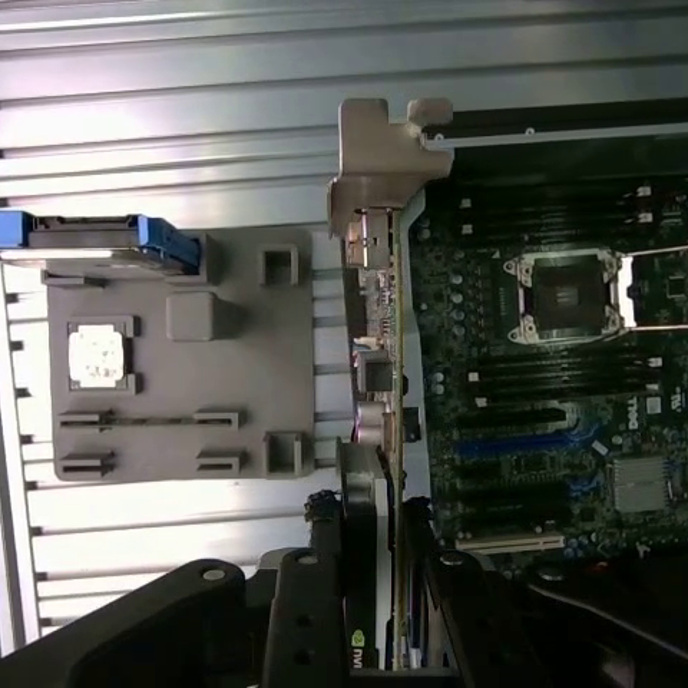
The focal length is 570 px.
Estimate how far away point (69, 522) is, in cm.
48.1
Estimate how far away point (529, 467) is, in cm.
46.4
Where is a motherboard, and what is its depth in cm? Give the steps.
Pixel: (575, 307)
Edges: (569, 187), (591, 556)
Span in pixels = √((591 - 569)² + (556 - 187)²) = 370 px
True span ≈ 30.5 cm
Depth = focal length × true span / span in pixels = 570 × 30.5 / 370 = 47.0 cm
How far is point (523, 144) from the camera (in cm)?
30.9
